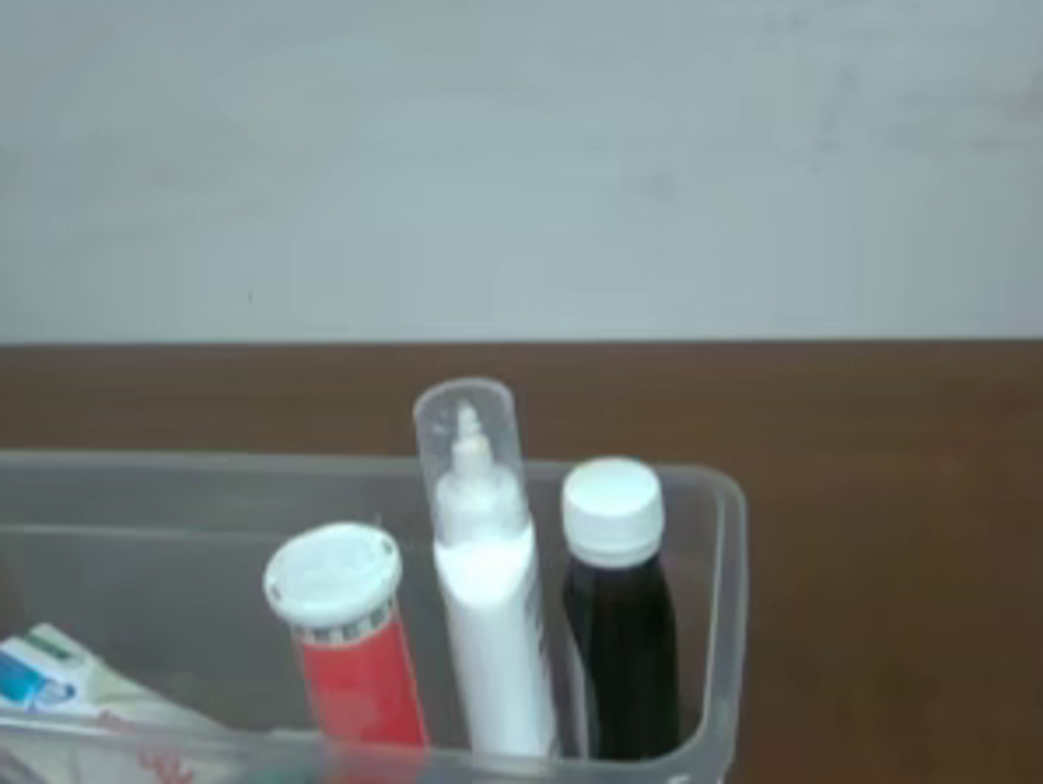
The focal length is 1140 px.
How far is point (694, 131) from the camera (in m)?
0.621
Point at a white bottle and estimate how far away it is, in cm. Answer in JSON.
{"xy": [467, 435], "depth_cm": 34.2}
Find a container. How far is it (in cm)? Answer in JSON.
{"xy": [103, 544], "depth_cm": 44.9}
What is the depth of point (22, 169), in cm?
74.0
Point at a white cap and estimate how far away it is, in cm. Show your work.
Location: (617, 512)
Opposite edges: (614, 460), (614, 565)
Apparent size = 565 − 460 = 105 px
True size ≈ 3.1 cm
Distance from the camera = focal length × true size / apparent size = 1140 × 3.1 / 105 = 33.7 cm
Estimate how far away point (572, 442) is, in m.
0.588
